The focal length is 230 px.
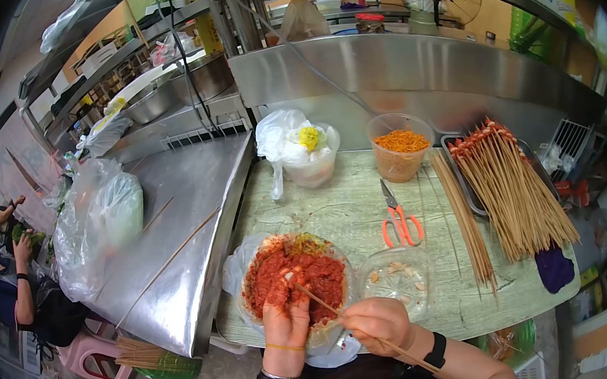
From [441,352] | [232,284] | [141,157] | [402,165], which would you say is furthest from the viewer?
[141,157]

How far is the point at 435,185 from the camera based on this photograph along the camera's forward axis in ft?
1.79

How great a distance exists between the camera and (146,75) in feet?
3.48

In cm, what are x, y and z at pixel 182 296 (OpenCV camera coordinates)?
(-22.9, 19.7, 35.8)

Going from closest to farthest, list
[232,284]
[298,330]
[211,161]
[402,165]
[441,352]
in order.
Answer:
[441,352], [298,330], [232,284], [402,165], [211,161]

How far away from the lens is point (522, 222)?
34.0 cm

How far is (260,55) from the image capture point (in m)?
0.47

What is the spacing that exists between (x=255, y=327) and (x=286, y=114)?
48.5 cm

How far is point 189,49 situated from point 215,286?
8.242 ft

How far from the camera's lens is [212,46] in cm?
74.6

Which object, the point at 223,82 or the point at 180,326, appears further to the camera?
the point at 223,82

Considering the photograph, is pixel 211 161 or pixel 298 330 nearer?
pixel 298 330

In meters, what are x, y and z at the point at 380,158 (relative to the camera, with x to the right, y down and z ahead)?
(0.189, -0.077, 0.545)

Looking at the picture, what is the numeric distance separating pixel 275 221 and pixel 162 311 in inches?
13.59

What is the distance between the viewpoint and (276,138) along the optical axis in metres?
0.52

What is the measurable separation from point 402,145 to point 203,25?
33.01 inches

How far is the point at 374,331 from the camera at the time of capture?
0.20 m

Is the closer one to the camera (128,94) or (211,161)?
(211,161)

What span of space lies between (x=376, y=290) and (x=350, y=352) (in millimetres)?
137

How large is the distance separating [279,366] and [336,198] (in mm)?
413

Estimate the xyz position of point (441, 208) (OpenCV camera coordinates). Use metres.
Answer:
(0.340, 0.041, 0.498)

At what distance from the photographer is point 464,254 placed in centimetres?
40.9

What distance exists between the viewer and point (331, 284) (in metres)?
0.40
